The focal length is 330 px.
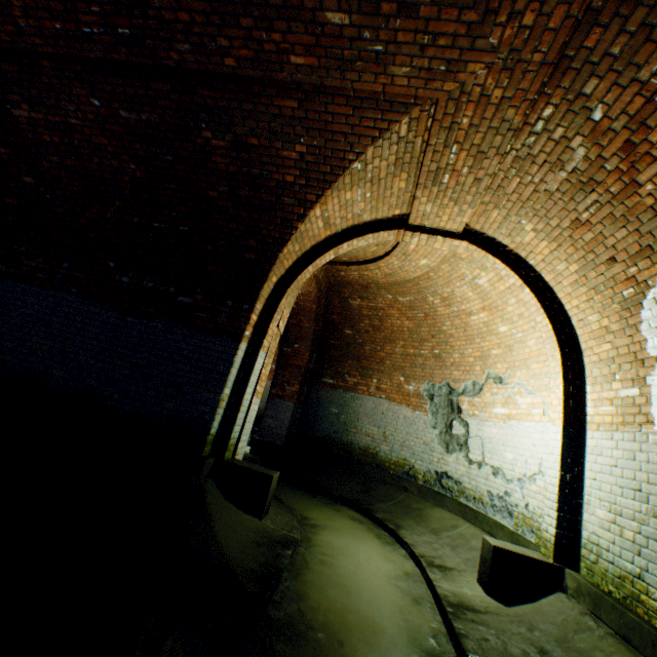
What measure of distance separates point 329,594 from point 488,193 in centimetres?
491

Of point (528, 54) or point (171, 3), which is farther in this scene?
point (171, 3)

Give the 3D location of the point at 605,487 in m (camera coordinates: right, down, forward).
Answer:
(3.00, 1.72, 3.56)

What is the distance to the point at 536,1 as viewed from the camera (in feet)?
7.54

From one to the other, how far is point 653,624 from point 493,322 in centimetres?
431

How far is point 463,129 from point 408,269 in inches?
130

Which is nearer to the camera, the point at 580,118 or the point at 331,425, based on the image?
the point at 580,118

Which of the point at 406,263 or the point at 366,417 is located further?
the point at 366,417

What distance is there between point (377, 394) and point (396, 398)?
1.82 ft

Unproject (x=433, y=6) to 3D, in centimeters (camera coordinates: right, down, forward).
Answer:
(79, -242, 247)

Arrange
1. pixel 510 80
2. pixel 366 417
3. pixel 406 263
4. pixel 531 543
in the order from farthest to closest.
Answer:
pixel 366 417
pixel 406 263
pixel 531 543
pixel 510 80

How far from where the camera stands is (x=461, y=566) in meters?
4.47

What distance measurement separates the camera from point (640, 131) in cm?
272

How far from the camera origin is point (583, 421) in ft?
13.5

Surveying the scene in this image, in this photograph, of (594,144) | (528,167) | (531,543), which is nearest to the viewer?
(594,144)

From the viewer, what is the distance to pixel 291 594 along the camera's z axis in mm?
3047

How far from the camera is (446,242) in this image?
5.09m

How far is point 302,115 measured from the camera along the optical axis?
3727 millimetres

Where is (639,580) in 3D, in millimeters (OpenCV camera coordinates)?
(2779, 2255, 2939)

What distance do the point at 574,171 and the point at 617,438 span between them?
9.34 ft

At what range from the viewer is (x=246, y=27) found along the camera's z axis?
2965 millimetres

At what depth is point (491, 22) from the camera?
8.11ft

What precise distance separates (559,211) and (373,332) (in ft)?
17.9
